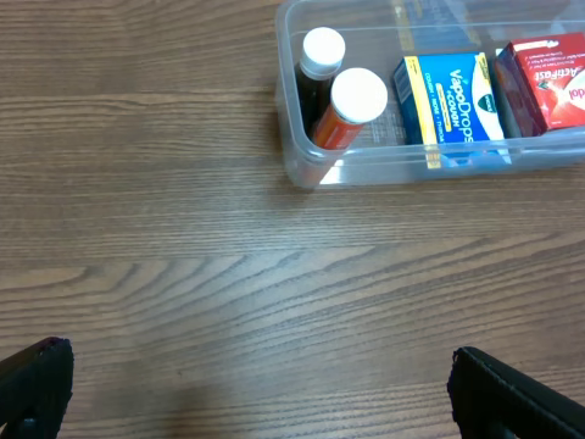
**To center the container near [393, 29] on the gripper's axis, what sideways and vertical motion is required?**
The alignment correction needed for the container near [393, 29] in the gripper's own frame is 11.3 cm to the right and 7.0 cm up.

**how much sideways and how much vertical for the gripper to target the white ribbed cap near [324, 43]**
Just 4.4 cm to the right and 6.2 cm up.

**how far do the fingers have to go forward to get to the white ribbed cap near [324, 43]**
Approximately 22.4 cm.

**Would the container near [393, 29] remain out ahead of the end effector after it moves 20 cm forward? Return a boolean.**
True

